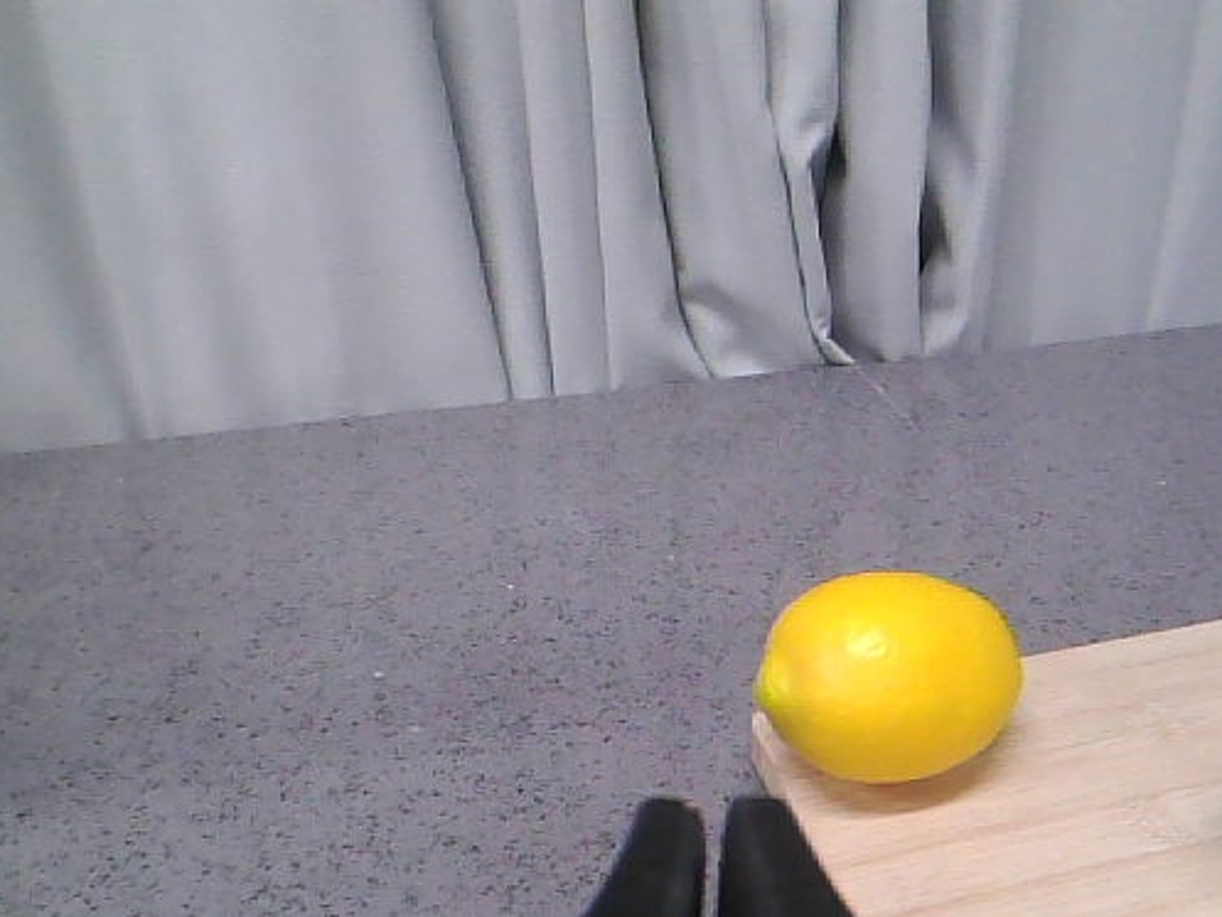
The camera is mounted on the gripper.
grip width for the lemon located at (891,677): 8.1 cm
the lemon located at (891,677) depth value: 34.3 cm
